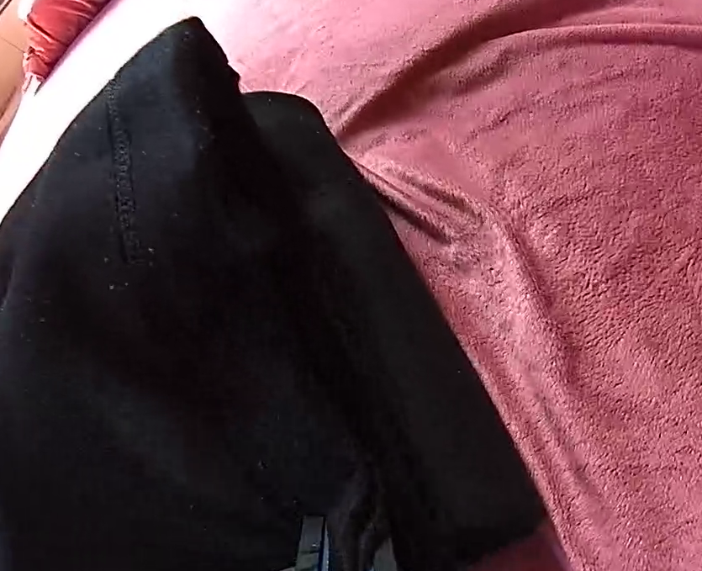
(1) The spot at <379, 246> is how far from the spot at <654, 529>, in inches? No need to be exact.
Solution: 4 inches
(2) Camera distance of the spot at <277, 535>, in inches? No need to be exact.
Solution: 4 inches
(3) Taking depth into account, what's the distance between the spot at <377, 317> and the spot at <526, 210>, in inches? No need to be exact.
Solution: 2 inches
(4) Of the spot at <654, 529> and the spot at <377, 317>, which one is farther from the camera?
Solution: the spot at <377, 317>
